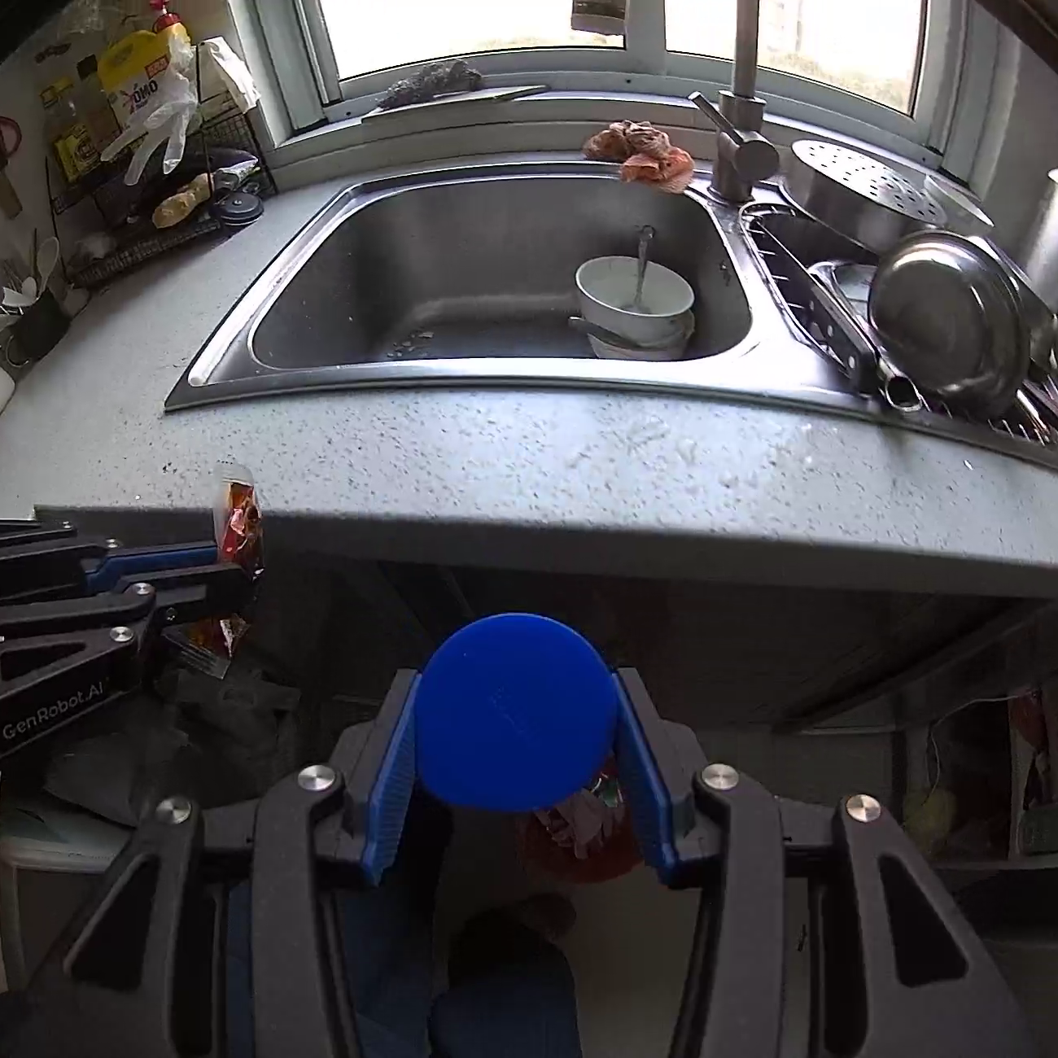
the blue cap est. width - 4 cm
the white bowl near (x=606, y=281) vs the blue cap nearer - the blue cap
